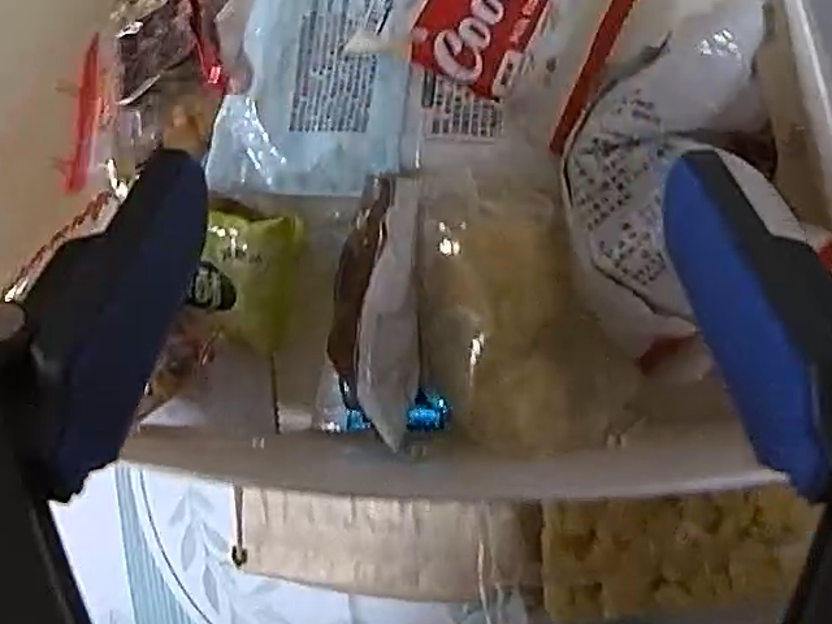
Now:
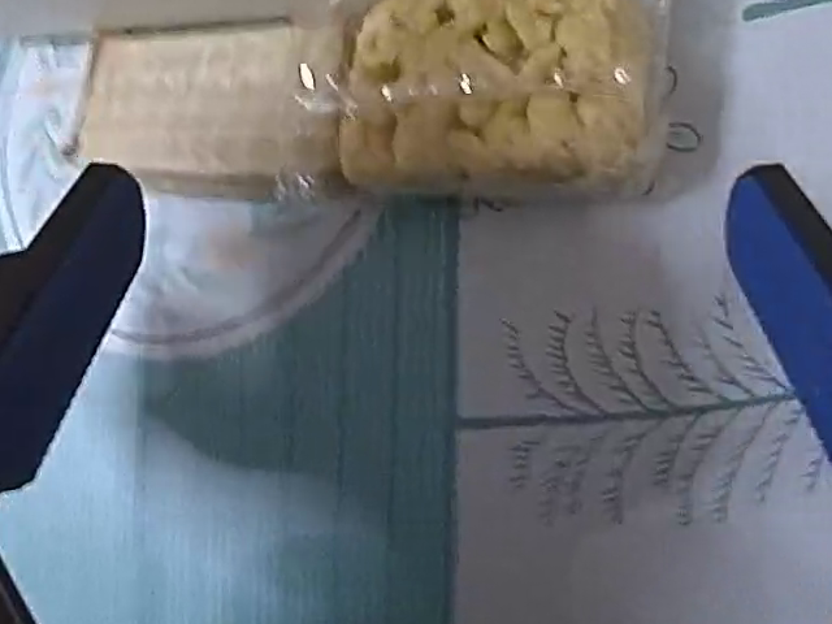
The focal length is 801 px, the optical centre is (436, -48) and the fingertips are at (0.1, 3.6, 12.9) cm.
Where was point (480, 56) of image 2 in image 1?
[675, 523]
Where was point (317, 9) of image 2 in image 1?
[494, 499]
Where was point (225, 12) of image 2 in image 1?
[388, 491]
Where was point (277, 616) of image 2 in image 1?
out of view
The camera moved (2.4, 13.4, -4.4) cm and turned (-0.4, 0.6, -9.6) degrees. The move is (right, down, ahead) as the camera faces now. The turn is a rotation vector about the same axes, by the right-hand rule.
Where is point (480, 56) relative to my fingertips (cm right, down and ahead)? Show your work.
In image 1: (675, 523)
Lens distortion: too large to triangulate
Depth ≈ 21.6 cm
Right of the camera = (x - centre x) · depth / focal length = (480 - 436) · 21.6 / 801 = 1.2 cm
Down from the camera = (y - centre y) · depth / focal length = (56 - (-48)) · 21.6 / 801 = 2.8 cm
Offset = (right, down, depth) - fingertips = (1.2, 2.8, 21.6) - (0.1, 3.6, 12.9) = (1.1, -0.8, 8.7) cm
Would closing now pinch that exact spot? no
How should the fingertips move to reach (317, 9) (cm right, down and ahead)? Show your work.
In image 1: (494, 499)
Lens distortion: too large to triangulate
Depth ≈ 25.9 cm
Right of the camera = (x - centre x) · depth / focal length = (317 - 436) · 25.9 / 801 = -3.8 cm
Down from the camera = (y - centre y) · depth / focal length = (9 - (-48)) · 25.9 / 801 = 1.8 cm
Offset = (right, down, depth) - fingertips = (-3.8, 1.8, 25.9) - (0.1, 3.6, 12.9) = (-3.9, -1.8, 13.0) cm
Would closing now pinch that exact spot? no
